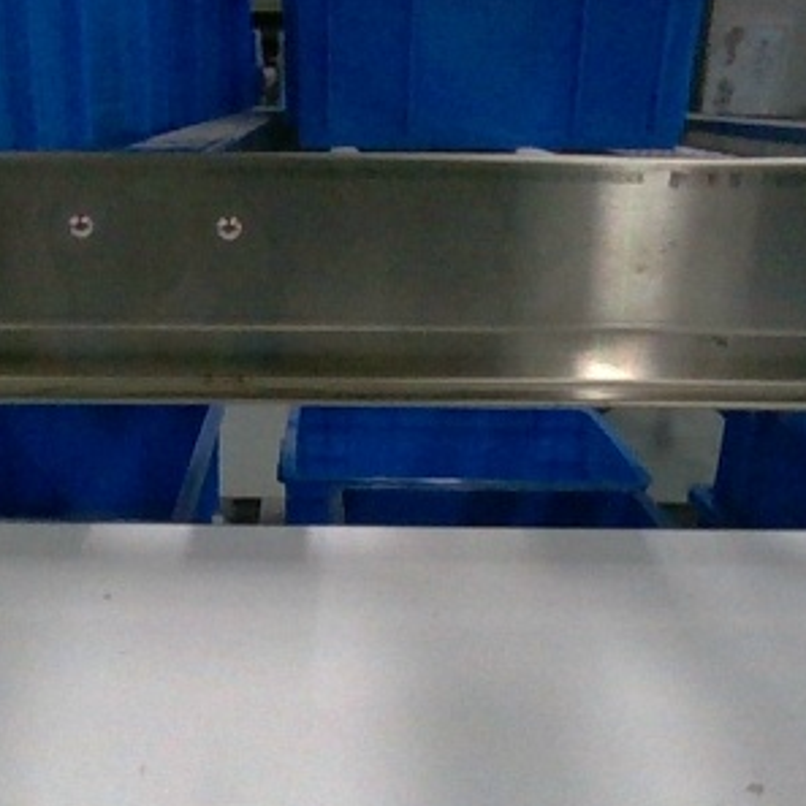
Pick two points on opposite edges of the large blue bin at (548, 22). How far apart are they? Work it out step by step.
Real size ≈ 31.3 cm
Opposite edges: (286, 17), (701, 26)
Size in the image = sqrt((701 - 286)^2 + (26 - 17)^2) = 415 px
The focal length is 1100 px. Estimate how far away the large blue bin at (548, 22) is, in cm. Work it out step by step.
Depth = focal length * real size / size in the image = 1100 * 31.3 / 415 = 83.0 cm
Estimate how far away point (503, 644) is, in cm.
45.8
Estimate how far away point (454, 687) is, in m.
0.434
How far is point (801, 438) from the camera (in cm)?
89.8
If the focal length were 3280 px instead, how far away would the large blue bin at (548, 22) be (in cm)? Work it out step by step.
Depth = focal length * real size / size in the image = 3280 * 31.3 / 415 = 247.4 cm
